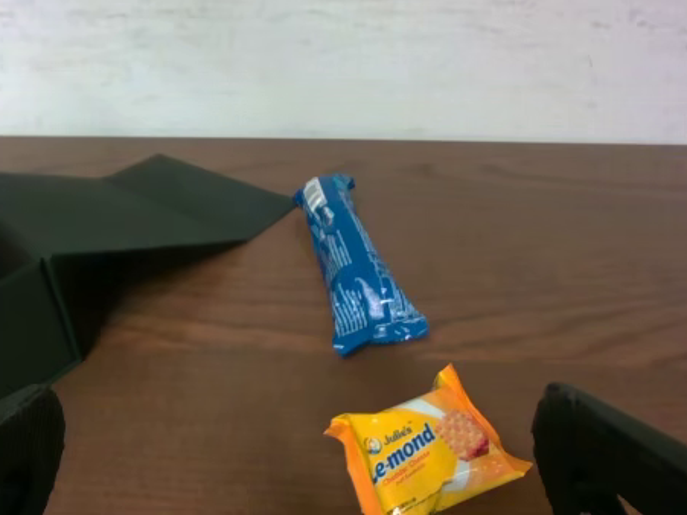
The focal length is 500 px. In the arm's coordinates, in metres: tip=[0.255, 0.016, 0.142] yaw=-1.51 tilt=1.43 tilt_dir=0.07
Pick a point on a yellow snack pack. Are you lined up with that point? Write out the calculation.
Yellow snack pack: pixel (428, 457)
Going straight down, the gripper lands: below the picture
Offset right in the picture ~ 0.058 m
Offset up in the picture ~ 0.080 m
Picture right, in the arm's axes = (cos(yaw), sin(yaw)) = (cos(-1.51), sin(-1.51)) = (0.061, -0.998)
Picture up, in the arm's axes = (-sin(yaw), cos(yaw)) = (0.998, 0.061)
Move = offset right * picture right + offset up * picture up = 0.058 * (0.061, -0.998) + 0.080 * (0.998, 0.061) = (0.083, -0.053) m
Target = tip + move = (0.255, 0.016) + (0.083, -0.053) = (0.338, -0.037) m
Length of the move = sqrt(0.083**2 + (-0.053)**2) = 0.098 m
Lined up (within 0.02 m)? 0.098 >= 0.02, so no
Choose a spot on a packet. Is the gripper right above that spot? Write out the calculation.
Packet: pixel (375, 314)
Going straight down, the gripper lands: below the picture
Offset right in the picture ~ 0.044 m
Offset up in the picture ~ 0.169 m
Picture right, in the arm's axes = (cos(yaw), sin(yaw)) = (cos(-1.51), sin(-1.51)) = (0.061, -0.998)
Picture up, in the arm's axes = (-sin(yaw), cos(yaw)) = (0.998, 0.061)
Move = offset right * picture right + offset up * picture up = 0.044 * (0.061, -0.998) + 0.169 * (0.998, 0.061) = (0.171, -0.034) m
Target = tip + move = (0.255, 0.016) + (0.171, -0.034) = (0.426, -0.018) m
Length of the move = sqrt(0.171**2 + (-0.034)**2) = 0.174 m
Lined up (within 0.02 m)? 0.174 >= 0.02, so no
